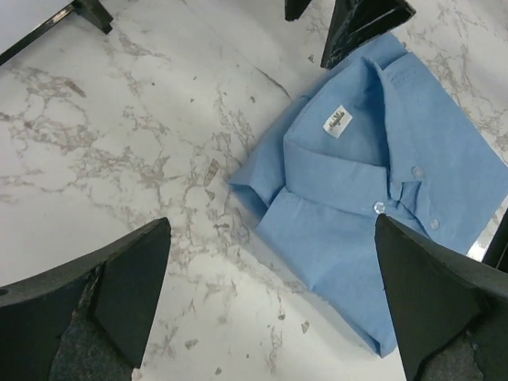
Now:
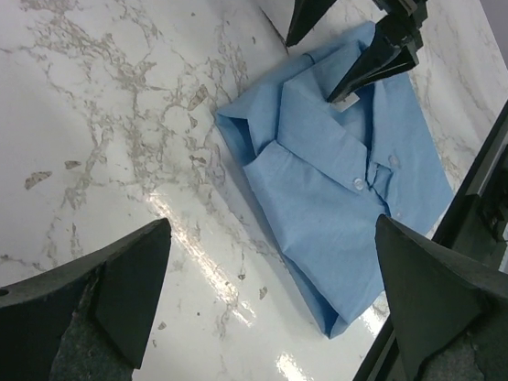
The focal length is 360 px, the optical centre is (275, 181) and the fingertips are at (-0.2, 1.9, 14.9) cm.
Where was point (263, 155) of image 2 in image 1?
[271, 209]
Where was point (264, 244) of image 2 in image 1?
[298, 283]
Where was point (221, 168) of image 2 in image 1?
[243, 227]
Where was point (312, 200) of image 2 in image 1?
[329, 236]
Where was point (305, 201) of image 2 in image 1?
[321, 239]
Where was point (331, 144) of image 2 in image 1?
[341, 180]
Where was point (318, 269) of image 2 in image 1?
[346, 300]
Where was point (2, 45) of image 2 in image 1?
[56, 187]
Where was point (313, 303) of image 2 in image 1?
[356, 328]
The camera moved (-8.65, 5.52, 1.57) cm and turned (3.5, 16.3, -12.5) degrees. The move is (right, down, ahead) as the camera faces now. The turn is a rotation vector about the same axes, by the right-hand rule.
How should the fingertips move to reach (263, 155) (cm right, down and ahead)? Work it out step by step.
In image 1: (271, 209)
Lens distortion: small
Corrected for the turn = (271, 209) rotated by (-3.5, -16.3, 12.5) degrees = (157, 220)
Shift in x = 157 - 263 = -106 px
Pixels from centre = 157 - 275 = -118 px
Depth = (focal length × move right - pixels from centre × move ahead) / shift = (360 × (-8.65) - (-118) × 1.57) / (-106) = (-3114 - (-185.26)) / (-106) = -2928.74 / (-106) = 27.6 cm
Right of the camera = (x - centre x) × depth / focal length = (263 - 275) × 27.6 / 360 = -0.9 cm
Down from the camera = (y - centre y) × depth / focal length = (155 - 181) × 27.6 / 360 = -2.0 cm
Offset = (right, down, depth) - fingertips = (-0.9, -2.0, 27.6) - (-0.2, 1.9, 14.9) = (-0.7, -3.9, 12.7) cm
Would the fingertips close on that exact spot? no
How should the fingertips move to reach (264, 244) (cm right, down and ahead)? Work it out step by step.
In image 1: (298, 283)
Lens distortion: small
Corrected for the turn = (298, 283) rotated by (-3.5, -16.3, 12.5) degrees = (168, 302)
Shift in x = 168 - 264 = -96 px
Pixels from centre = 168 - 275 = -107 px
Depth = (focal length × move right - pixels from centre × move ahead) / shift = (360 × (-8.65) - (-107) × 1.57) / (-96) = (-3114 - (-167.99)) / (-96) = -2946.01 / (-96) = 30.7 cm
Right of the camera = (x - centre x) × depth / focal length = (264 - 275) × 30.7 / 360 = -0.9 cm
Down from the camera = (y - centre y) × depth / focal length = (244 - 181) × 30.7 / 360 = 5.4 cm
Offset = (right, down, depth) - fingertips = (-0.9, 5.4, 30.7) - (-0.2, 1.9, 14.9) = (-0.7, 3.5, 15.8) cm
Would the fingertips close on that exact spot? no
